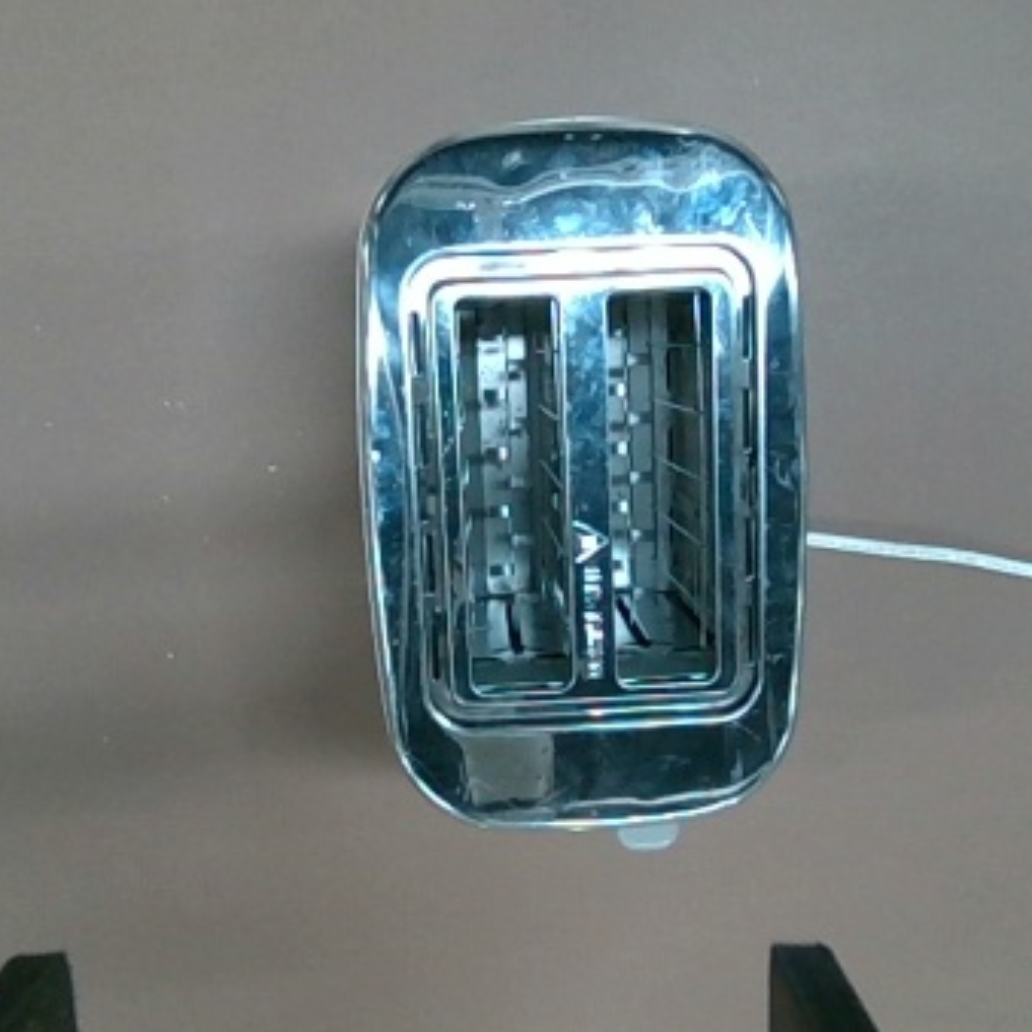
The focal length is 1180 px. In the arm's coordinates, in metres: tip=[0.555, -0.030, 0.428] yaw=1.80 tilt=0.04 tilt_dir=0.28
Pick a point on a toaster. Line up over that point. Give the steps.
Toaster: pixel (586, 506)
Spot straight below the gripper: (461, 603)
Offset right in the image ≈ 0.044 m
Offset up in the image ≈ 0.033 m
Image right, in the arm's axes = (cos(yaw), sin(yaw)) = (cos(1.80), sin(1.80)) = (-0.227, 0.974)
Image up, in the arm's axes = (-sin(yaw), cos(yaw)) = (-0.974, -0.227)
Move = offset right · image right + offset up · image up = 0.044 · (-0.227, 0.974) + 0.033 · (-0.974, -0.227) = (-0.042, 0.035) m
Goal = tip + move = (0.555, -0.030) + (-0.042, 0.035) = (0.513, 0.005) m
Length of the move = √((-0.042)² + 0.035²) = 0.055 m
Already lined up (within 0.02 m)? 0.055 ≥ 0.02, so no
